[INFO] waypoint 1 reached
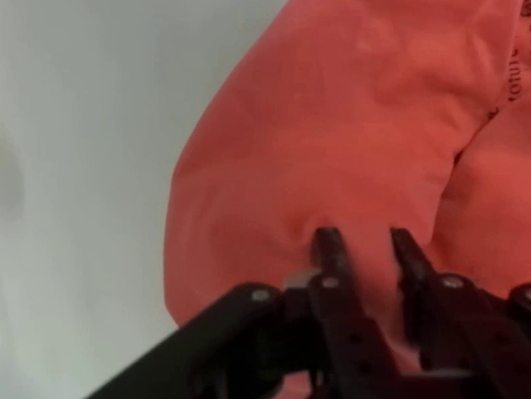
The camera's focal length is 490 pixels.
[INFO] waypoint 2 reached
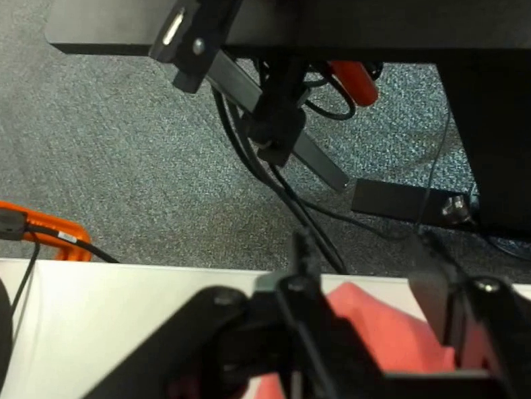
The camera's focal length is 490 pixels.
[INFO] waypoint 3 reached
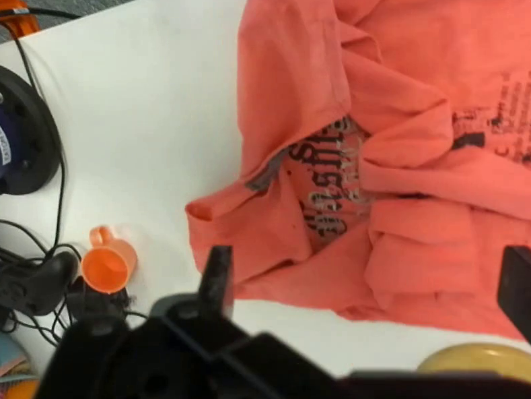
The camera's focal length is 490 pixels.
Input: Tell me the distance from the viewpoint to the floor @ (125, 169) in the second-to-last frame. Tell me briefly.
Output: It's about 1499 mm away.
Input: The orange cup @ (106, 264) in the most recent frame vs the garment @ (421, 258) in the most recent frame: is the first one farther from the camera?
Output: yes
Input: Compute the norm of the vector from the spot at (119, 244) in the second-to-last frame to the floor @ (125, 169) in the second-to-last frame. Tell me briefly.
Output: Estimated: 228 mm.
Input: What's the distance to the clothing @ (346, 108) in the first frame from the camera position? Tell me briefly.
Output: Roughly 185 mm from the viewpoint.
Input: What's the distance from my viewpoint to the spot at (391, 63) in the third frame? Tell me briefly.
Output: Somewhere near 419 mm.
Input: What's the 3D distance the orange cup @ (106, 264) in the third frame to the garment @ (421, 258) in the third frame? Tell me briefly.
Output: My estimate is 368 mm.
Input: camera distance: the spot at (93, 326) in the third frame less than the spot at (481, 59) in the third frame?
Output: yes
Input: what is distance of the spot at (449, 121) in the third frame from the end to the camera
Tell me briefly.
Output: Estimated at 195 mm.
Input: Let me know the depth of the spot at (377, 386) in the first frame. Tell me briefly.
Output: Roughly 83 mm from the viewpoint.
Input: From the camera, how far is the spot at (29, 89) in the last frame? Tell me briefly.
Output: The depth is 533 mm.
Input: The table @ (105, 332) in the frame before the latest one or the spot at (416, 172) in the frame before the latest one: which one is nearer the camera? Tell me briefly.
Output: That's the table @ (105, 332) in the frame before the latest one.
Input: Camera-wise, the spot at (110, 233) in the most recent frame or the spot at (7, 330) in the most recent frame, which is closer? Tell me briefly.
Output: The spot at (110, 233) in the most recent frame, by the look of it.
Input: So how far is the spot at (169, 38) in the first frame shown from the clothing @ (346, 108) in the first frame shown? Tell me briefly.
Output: 122 mm or so.
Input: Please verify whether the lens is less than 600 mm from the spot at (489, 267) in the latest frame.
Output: yes
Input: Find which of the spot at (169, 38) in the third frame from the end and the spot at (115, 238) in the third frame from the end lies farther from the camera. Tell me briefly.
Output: Probably the spot at (115, 238) in the third frame from the end.
